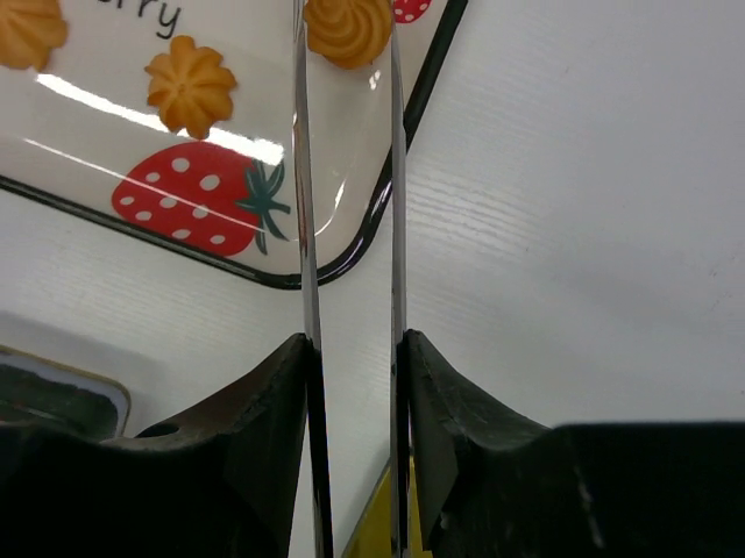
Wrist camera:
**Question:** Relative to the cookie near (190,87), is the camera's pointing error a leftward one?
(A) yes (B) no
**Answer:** B

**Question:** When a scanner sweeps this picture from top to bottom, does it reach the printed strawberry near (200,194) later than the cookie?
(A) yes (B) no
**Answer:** A

